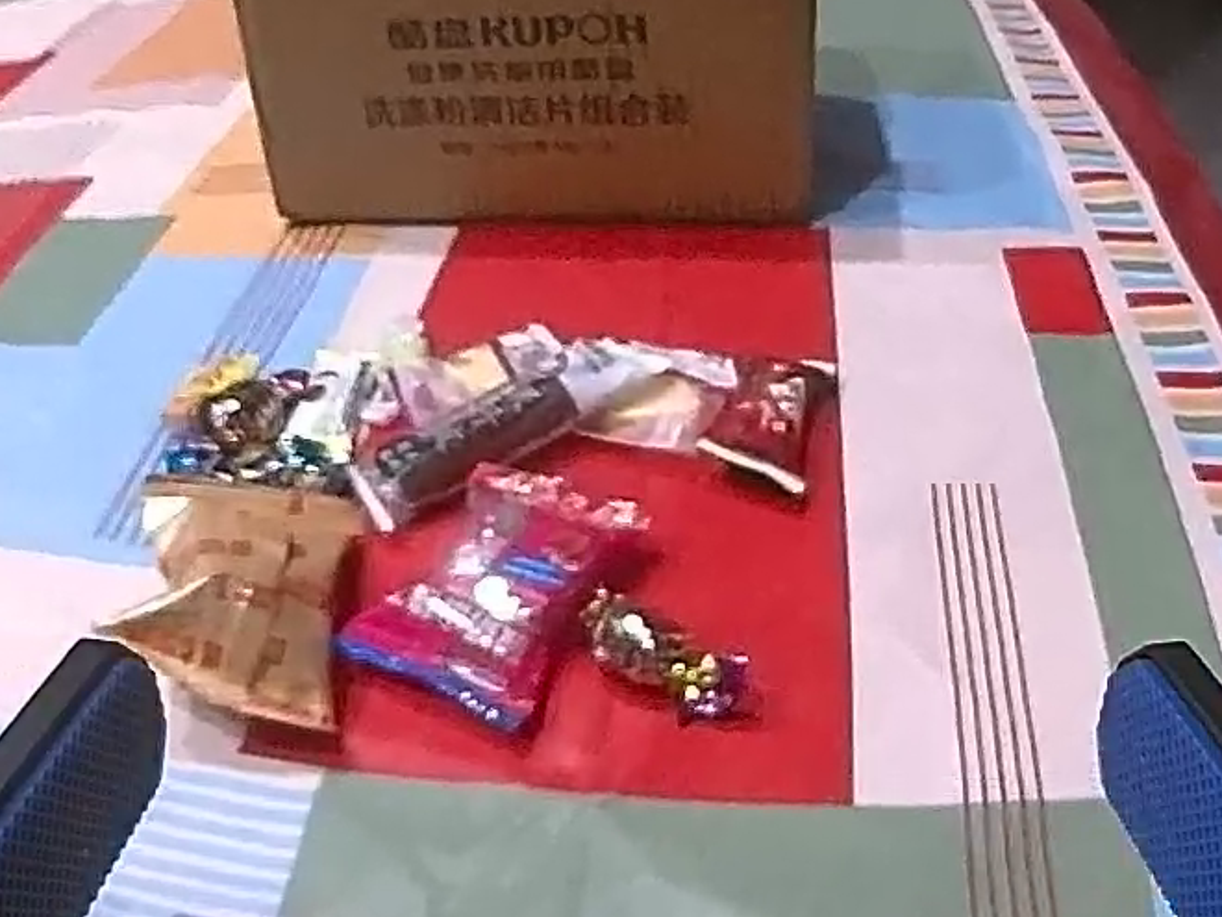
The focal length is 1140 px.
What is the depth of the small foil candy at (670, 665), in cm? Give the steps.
Real span ≈ 4.7 cm
Edges: (586, 623), (752, 706)
Span in the image = sqrt((752 - 586)^2 + (706 - 623)^2) = 186 px
Depth = focal length * real span / span in the image = 1140 * 4.7 / 186 = 28.8 cm
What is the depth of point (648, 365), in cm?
37.1
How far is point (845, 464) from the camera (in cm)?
35.3
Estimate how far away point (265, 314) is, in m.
0.442
